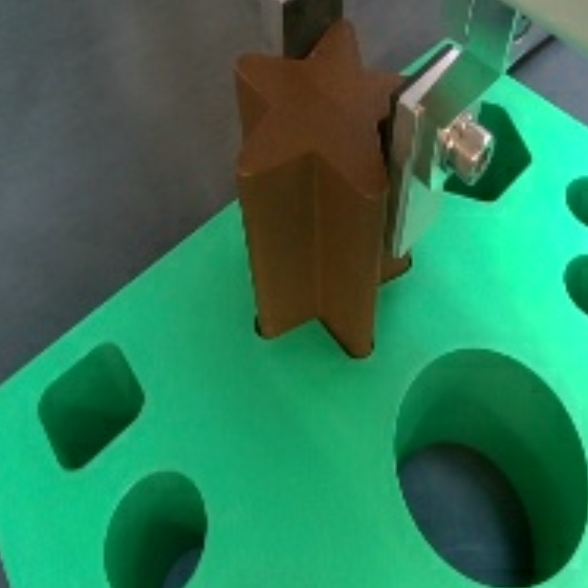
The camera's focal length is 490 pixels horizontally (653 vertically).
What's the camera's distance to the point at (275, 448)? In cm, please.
13.5 cm
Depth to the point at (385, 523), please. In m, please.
0.124 m
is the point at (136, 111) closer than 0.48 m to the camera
yes
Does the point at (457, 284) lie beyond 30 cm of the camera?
no
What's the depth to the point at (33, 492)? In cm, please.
13.8 cm
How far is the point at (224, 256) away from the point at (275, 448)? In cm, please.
5.9 cm
